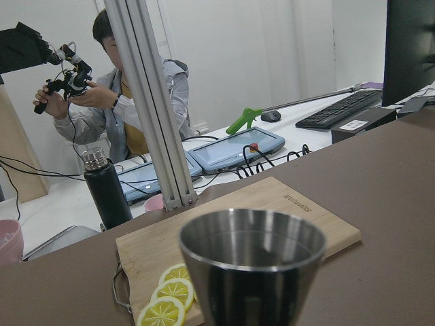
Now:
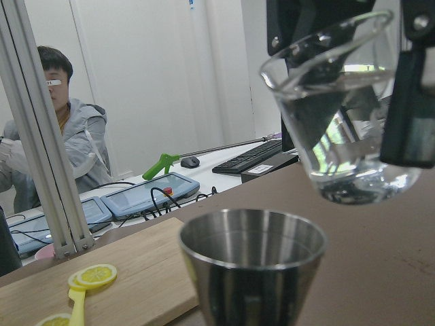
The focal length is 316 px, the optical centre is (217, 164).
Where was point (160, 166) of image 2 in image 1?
[243, 121]
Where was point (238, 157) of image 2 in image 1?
[324, 110]
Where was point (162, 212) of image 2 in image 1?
[253, 168]
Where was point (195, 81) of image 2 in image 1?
[270, 26]
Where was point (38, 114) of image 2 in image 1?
[149, 77]
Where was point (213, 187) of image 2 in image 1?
[305, 145]
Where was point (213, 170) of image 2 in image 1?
[297, 125]
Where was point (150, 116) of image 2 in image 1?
[224, 66]
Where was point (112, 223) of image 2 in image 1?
[202, 177]
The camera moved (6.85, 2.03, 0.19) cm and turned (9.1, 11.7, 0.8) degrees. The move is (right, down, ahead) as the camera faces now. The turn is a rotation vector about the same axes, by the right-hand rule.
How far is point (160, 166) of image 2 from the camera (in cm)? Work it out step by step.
In image 1: (243, 121)
Lens distortion: small
Corrected for the turn = (243, 121) rotated by (-9.1, -11.7, -0.8) degrees = (178, 172)
Shift in x = 178 - 160 = 18 px
Pixels from centre = 178 - 217 = -39 px
Depth = (focal length × move right - pixels from centre × move ahead) / shift = (316 × 6.85 - (-39) × 0.19) / 18 = (2164.6 - (-7.41)) / 18 = 2172.01 / 18 = 120.7 cm
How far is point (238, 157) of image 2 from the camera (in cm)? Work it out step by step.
In image 1: (324, 110)
Lens distortion: small
Corrected for the turn = (324, 110) rotated by (-9.1, -11.7, -0.8) degrees = (254, 161)
Shift in x = 254 - 238 = 16 px
Pixels from centre = 254 - 217 = 37 px
Depth = (focal length × move right - pixels from centre × move ahead) / shift = (316 × 6.85 - 37 × 0.19) / 16 = (2164.6 - 7.03) / 16 = 2157.57 / 16 = 134.8 cm
